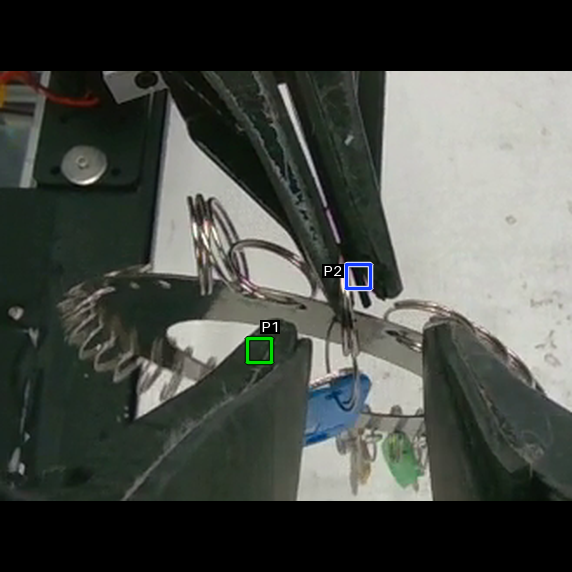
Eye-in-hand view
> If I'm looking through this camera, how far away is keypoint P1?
5.0 inches
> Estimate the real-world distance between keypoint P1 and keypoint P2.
1.5 inches
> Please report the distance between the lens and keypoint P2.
6.1 inches
